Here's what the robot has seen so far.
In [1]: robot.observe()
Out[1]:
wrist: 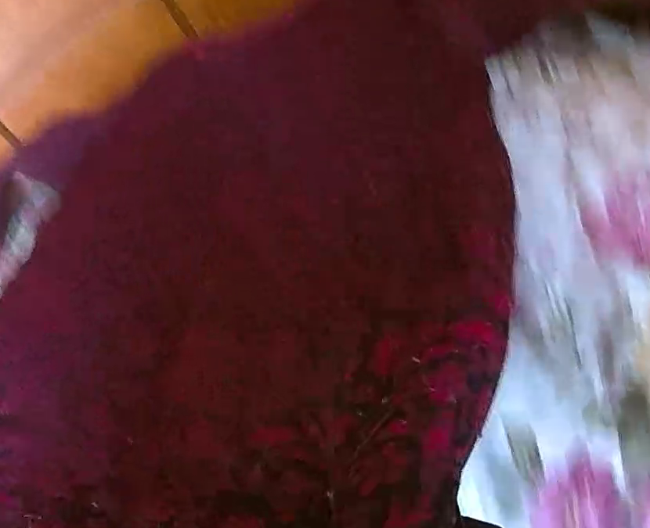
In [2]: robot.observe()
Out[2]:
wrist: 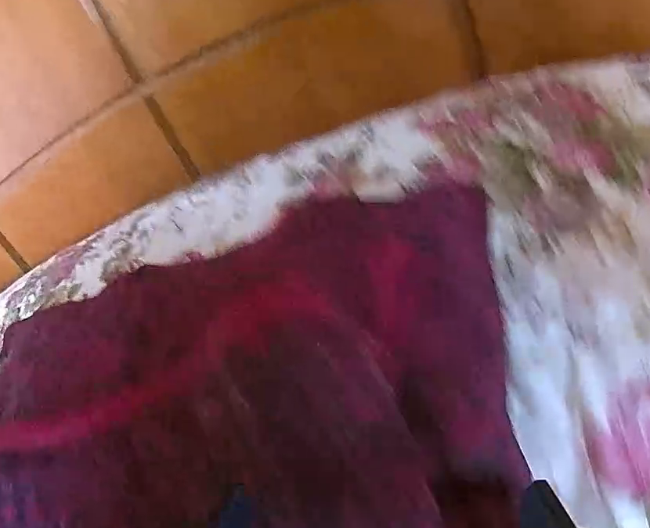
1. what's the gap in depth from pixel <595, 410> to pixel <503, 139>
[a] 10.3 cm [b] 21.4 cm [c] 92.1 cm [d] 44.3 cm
[b] 21.4 cm
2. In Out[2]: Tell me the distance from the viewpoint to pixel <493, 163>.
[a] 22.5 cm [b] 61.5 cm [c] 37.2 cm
[c] 37.2 cm
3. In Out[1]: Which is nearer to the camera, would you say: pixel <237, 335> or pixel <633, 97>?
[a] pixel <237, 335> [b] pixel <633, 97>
[a] pixel <237, 335>
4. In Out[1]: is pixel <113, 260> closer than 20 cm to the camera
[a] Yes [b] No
[b] No
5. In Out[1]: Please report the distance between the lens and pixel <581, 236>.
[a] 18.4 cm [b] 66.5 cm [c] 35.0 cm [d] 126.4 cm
[a] 18.4 cm
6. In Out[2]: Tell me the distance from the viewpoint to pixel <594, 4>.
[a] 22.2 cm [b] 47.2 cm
[b] 47.2 cm
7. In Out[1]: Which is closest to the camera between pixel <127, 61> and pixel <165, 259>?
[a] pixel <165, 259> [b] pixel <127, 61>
[a] pixel <165, 259>
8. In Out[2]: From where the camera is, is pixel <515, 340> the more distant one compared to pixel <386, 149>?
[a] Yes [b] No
[b] No
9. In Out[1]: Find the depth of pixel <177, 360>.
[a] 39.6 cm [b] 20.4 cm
[b] 20.4 cm
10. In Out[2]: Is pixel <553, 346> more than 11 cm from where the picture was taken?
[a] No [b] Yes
[b] Yes
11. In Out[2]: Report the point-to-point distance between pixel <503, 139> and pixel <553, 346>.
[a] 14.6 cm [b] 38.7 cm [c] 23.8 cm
[c] 23.8 cm
